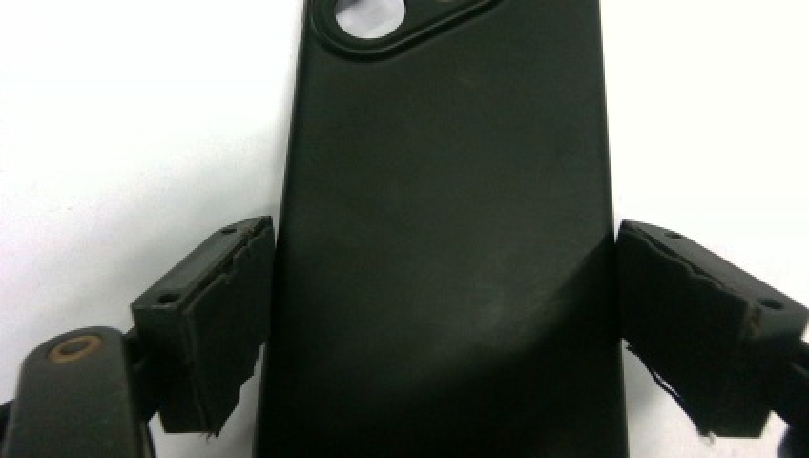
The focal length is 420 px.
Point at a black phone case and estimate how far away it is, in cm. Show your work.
Pixel: (445, 353)
Endpoints: (281, 229), (611, 229)
Span in pixels = 611 - 281 = 330 px
Physical span ≈ 6.8 cm
Depth = focal length × physical span / span in pixels = 420 × 6.8 / 330 = 8.7 cm
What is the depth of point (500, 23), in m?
0.10
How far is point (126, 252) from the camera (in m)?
0.10
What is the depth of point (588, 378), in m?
0.08
